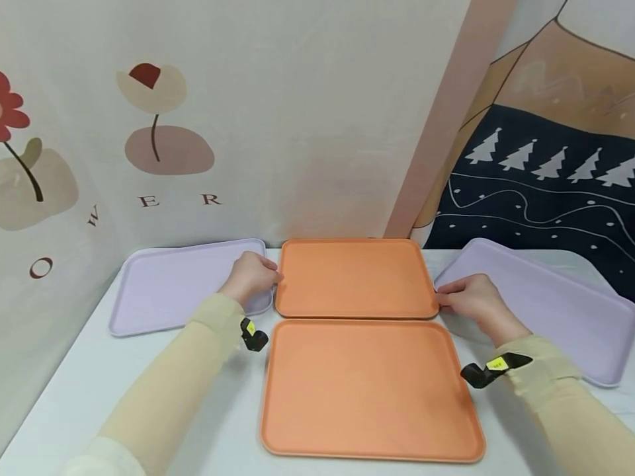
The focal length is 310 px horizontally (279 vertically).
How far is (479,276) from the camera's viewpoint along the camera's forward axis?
1.707 feet

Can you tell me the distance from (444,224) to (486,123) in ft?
0.806

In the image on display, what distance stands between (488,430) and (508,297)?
0.728ft

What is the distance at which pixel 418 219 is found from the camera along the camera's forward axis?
0.640m

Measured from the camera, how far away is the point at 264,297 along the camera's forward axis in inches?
23.55

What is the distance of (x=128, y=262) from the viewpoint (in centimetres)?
65.7

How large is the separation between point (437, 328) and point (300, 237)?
338 mm

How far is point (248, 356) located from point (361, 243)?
1.138ft

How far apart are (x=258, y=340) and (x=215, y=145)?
35.8 cm

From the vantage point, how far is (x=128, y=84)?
429mm

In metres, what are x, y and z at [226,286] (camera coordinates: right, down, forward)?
(-0.136, 0.081, 0.460)

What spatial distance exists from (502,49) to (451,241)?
42.2cm

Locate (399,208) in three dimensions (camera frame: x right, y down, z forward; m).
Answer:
(0.165, -0.067, 0.638)

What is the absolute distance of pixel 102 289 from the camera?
61.2 centimetres

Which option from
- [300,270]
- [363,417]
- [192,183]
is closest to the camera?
[363,417]

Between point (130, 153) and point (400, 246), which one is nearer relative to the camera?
point (130, 153)

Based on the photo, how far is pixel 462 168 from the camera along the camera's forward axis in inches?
23.02

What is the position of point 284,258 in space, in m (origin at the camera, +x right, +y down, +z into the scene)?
(-0.072, 0.049, 0.675)

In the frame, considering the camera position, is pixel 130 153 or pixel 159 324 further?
pixel 159 324

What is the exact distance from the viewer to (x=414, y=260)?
0.665 meters

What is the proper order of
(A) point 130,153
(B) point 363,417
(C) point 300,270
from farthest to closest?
(C) point 300,270 → (A) point 130,153 → (B) point 363,417

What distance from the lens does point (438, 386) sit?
18.76 inches

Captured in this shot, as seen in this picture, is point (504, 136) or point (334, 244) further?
point (334, 244)
